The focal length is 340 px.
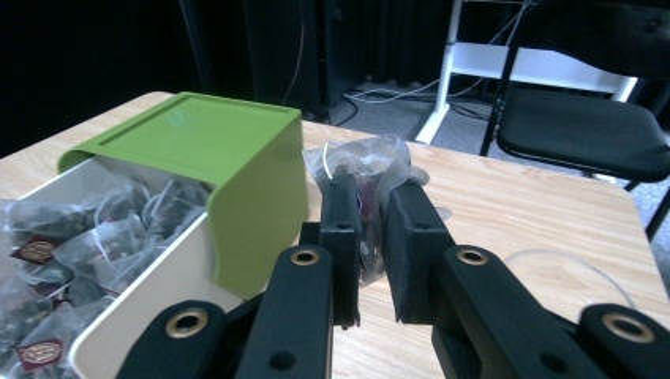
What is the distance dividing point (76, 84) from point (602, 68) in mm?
1465

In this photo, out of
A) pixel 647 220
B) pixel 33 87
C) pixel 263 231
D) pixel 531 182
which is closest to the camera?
pixel 263 231

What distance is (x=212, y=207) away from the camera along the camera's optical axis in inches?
8.49

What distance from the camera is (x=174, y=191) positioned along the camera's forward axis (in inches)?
9.59

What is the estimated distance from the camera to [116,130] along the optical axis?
0.287 meters

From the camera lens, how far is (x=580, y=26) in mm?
672

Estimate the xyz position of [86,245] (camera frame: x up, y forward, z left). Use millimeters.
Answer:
(-37, 225, 164)

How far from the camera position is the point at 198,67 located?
1462 millimetres

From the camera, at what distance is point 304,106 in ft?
5.624

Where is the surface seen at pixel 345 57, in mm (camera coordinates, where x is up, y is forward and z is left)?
(706, 1840, -58)

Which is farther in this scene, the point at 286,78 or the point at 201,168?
the point at 286,78

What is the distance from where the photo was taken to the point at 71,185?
0.263 meters

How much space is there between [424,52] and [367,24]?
1.253 feet

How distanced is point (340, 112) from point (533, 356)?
197.7 cm

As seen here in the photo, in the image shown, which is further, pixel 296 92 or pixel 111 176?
pixel 296 92

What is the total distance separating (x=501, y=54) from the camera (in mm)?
1617

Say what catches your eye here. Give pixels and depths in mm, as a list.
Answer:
- green lid [206,153]: 258 mm

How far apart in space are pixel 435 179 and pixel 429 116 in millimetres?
1566
